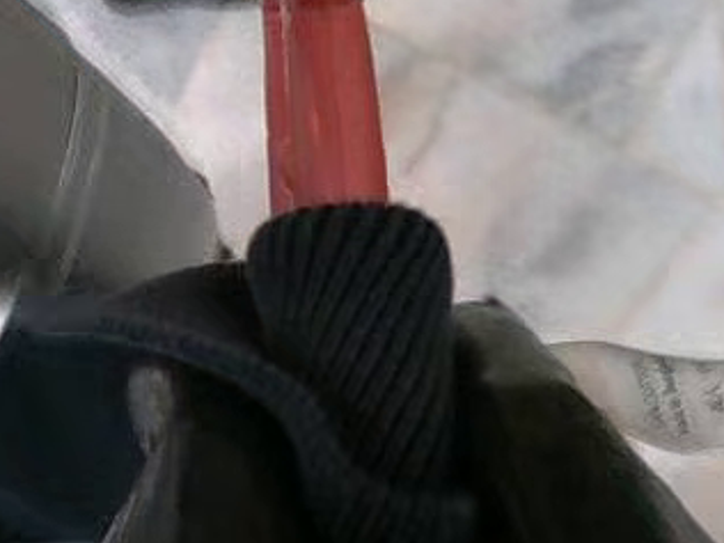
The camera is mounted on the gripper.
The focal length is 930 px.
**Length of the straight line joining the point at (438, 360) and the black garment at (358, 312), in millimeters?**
7 mm

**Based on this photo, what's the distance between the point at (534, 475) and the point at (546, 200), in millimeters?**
720 mm

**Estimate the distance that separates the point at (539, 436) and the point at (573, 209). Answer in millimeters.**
722 mm

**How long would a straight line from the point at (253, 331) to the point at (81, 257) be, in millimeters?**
149 mm

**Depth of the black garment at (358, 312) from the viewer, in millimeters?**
69 mm

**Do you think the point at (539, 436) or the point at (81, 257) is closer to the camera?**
The point at (539, 436)

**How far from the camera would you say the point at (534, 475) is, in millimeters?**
62 mm

